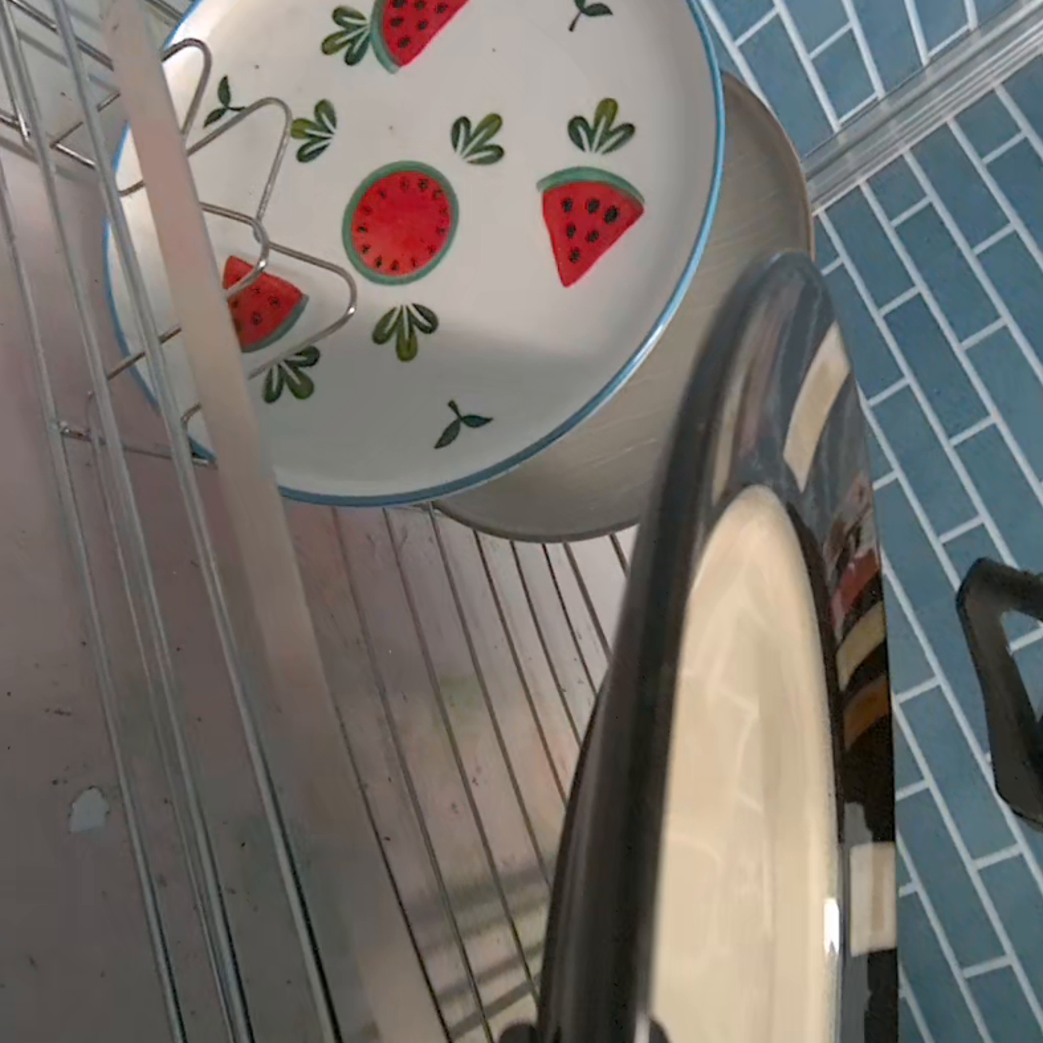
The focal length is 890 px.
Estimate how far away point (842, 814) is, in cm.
19.6
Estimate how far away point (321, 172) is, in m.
0.303
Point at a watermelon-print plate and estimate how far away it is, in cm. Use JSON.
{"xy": [481, 47], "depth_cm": 29.8}
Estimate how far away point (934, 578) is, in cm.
70.9
